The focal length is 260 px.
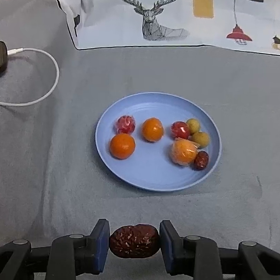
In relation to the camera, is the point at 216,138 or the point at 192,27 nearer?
the point at 216,138

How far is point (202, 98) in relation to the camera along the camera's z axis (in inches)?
19.63

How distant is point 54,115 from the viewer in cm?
43.1

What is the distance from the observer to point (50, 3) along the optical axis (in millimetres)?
458

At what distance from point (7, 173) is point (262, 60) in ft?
2.079

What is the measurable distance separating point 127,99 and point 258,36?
1.611 feet

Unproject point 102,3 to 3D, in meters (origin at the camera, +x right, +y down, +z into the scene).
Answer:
(-0.099, -0.370, 0.615)

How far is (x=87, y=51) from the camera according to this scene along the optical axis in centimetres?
59.4

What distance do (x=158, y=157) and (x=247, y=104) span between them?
23.7cm

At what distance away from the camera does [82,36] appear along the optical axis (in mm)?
616

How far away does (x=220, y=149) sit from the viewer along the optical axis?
0.388 metres

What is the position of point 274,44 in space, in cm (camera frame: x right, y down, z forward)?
(40.0, -29.6, 65.5)

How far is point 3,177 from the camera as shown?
0.816 ft

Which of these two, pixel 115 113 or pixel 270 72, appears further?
pixel 270 72

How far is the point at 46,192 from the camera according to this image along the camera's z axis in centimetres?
35.4

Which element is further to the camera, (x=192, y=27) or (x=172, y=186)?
(x=192, y=27)

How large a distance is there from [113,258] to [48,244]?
89mm
